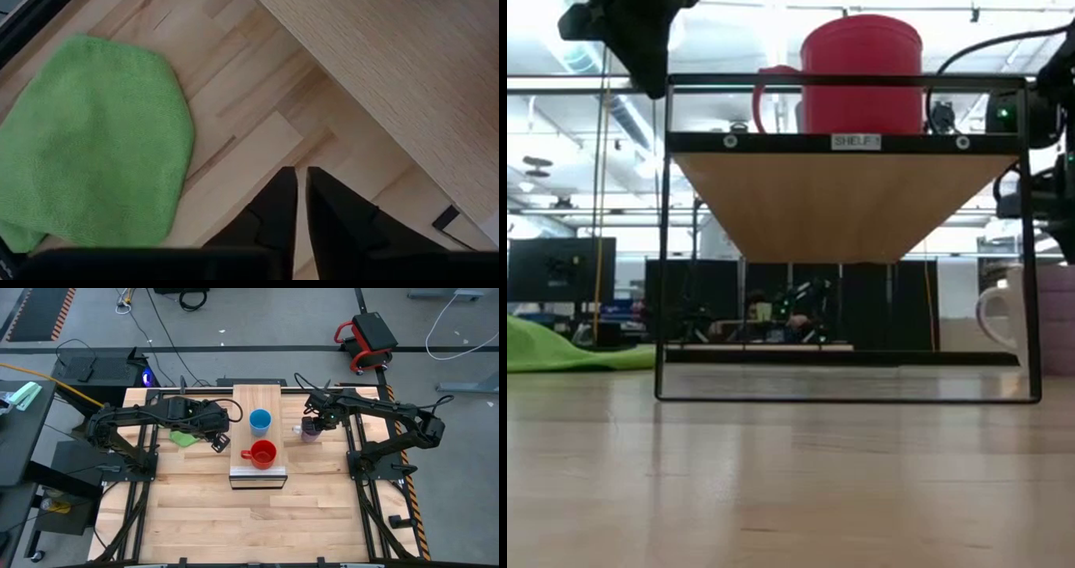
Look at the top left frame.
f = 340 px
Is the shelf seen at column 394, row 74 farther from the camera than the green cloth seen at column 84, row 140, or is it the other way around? The green cloth is the farther one.
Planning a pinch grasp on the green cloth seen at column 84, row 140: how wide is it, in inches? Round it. Somewhere near 8 in.
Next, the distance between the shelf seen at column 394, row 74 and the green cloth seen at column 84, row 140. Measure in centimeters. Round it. 30 cm or so.
